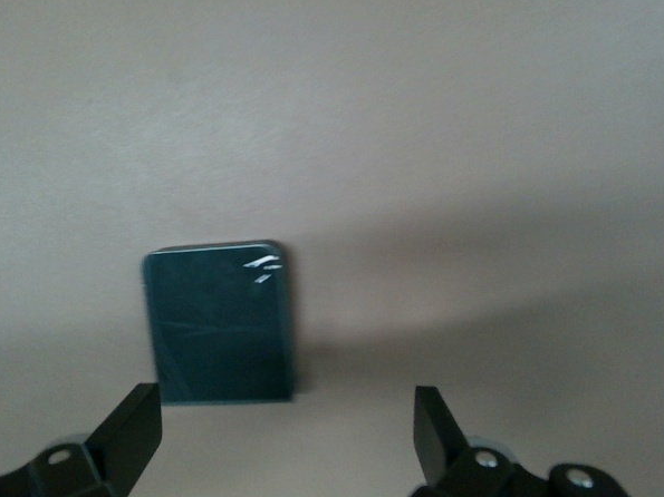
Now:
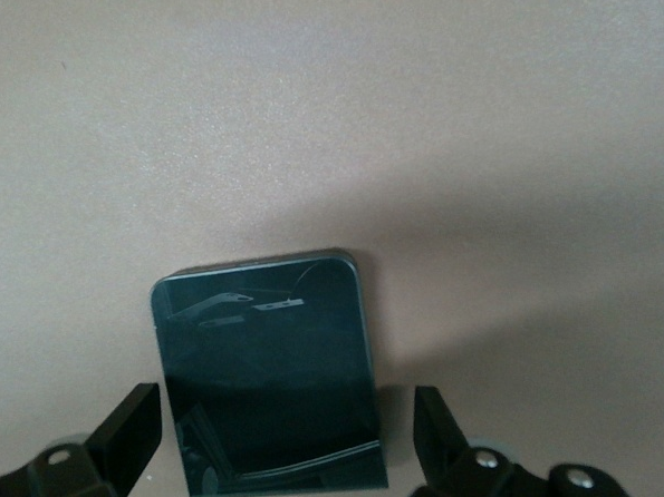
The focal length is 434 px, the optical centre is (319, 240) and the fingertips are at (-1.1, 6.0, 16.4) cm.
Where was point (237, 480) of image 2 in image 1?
[191, 398]
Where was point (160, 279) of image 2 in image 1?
[147, 253]
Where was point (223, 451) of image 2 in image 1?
[186, 382]
